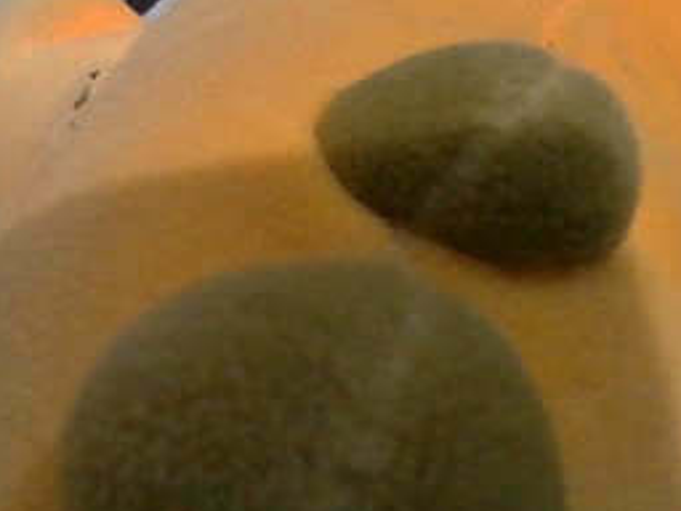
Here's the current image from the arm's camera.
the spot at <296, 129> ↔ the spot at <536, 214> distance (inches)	0.7
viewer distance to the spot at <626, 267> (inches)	2.9
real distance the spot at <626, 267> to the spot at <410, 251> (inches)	0.6
